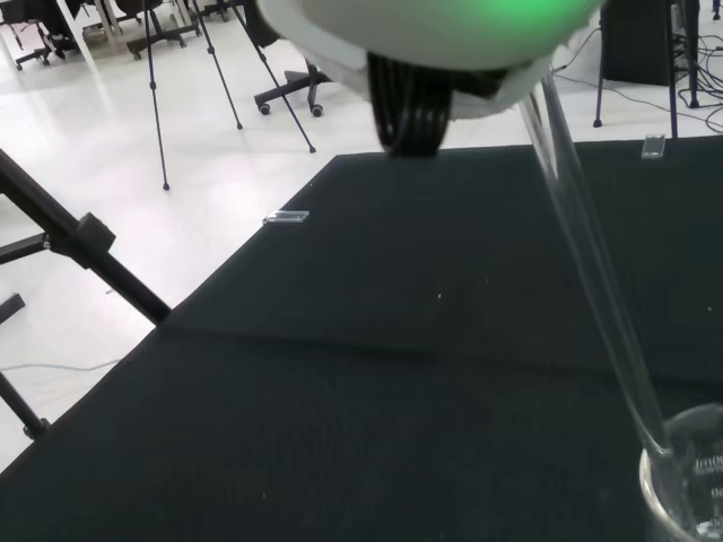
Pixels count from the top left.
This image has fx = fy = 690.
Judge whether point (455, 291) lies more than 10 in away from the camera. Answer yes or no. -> Yes
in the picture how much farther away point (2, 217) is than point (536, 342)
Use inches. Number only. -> 97.6
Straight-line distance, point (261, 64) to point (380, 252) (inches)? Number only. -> 160.0
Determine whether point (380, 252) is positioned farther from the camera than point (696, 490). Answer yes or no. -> Yes
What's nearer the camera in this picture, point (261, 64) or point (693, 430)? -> point (693, 430)
